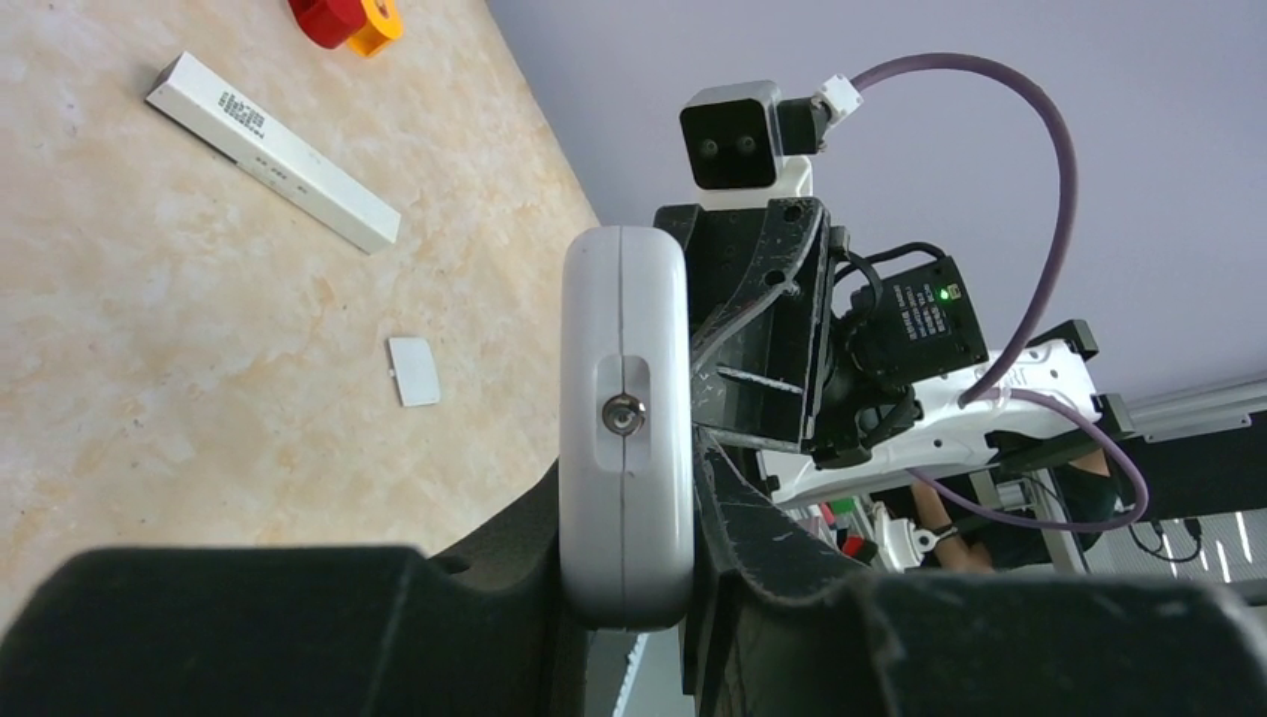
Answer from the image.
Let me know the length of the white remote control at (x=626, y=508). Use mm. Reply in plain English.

It's 52 millimetres long.

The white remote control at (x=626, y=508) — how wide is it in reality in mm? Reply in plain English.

It's about 16 millimetres across.

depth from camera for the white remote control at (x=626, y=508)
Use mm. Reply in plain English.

Approximately 80 millimetres.

